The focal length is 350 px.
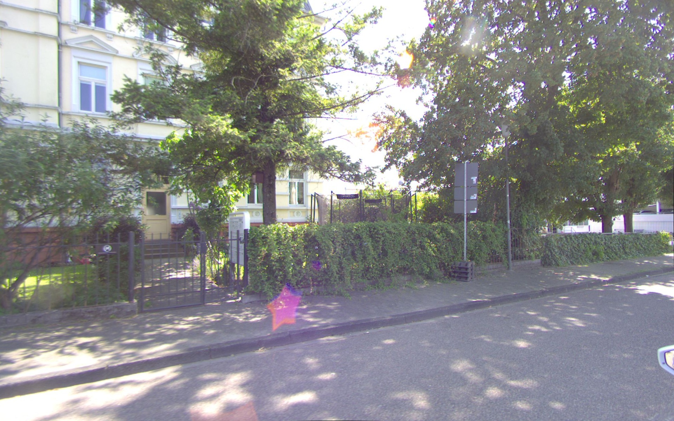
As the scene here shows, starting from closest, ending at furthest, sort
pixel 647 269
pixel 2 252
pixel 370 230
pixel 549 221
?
pixel 2 252 < pixel 370 230 < pixel 647 269 < pixel 549 221

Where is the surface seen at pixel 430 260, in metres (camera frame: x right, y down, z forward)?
(2.35, 1.17, 8.90)

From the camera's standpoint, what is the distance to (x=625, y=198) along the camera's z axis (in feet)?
49.3

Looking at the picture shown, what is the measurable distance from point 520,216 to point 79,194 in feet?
37.9

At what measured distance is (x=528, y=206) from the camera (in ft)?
38.2

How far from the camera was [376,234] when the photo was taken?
7853mm

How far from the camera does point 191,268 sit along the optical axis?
11.2 m

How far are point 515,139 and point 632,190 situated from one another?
394 inches

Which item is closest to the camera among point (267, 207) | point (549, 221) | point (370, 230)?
point (370, 230)

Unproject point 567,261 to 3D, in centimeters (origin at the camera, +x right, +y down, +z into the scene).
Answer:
(803, 163, 1216)

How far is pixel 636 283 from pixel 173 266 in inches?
545

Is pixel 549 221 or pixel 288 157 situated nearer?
pixel 288 157

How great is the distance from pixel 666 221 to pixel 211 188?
68369 millimetres

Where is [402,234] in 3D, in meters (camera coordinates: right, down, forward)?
(1.48, 0.50, 8.20)

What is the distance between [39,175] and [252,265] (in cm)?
334

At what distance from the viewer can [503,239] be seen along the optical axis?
35.5 ft

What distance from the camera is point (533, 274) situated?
31.3ft

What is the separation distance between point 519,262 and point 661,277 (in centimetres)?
342

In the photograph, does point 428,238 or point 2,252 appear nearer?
point 2,252

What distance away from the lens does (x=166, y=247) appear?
1530 cm

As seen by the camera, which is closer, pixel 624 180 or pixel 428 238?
pixel 428 238

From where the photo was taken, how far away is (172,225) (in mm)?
16335

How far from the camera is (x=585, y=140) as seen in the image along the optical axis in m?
10.3
